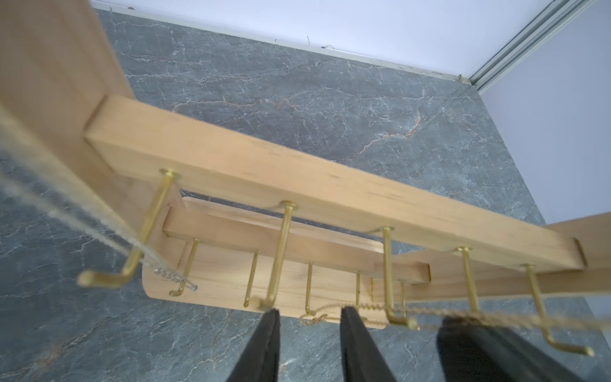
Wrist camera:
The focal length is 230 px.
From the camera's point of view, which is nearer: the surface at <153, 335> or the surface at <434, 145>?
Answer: the surface at <153, 335>
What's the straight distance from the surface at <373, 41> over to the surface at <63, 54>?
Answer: 19.8 inches
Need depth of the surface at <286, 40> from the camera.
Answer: 16.4 inches
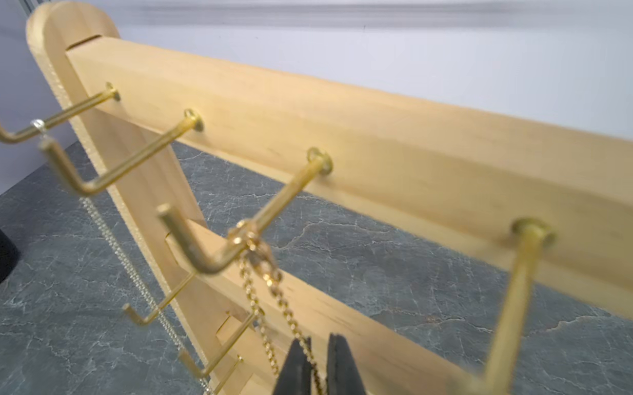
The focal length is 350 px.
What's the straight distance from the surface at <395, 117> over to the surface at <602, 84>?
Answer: 17.1 inches
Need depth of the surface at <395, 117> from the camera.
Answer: 2.5 inches
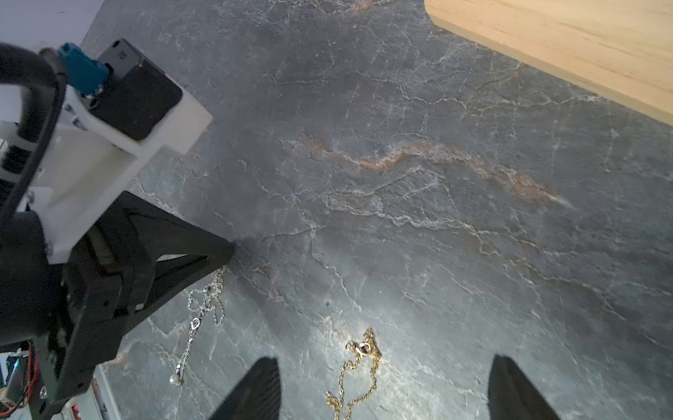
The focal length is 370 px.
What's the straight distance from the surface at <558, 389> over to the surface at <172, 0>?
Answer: 18.2 inches
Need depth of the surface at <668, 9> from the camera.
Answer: 5.5 inches
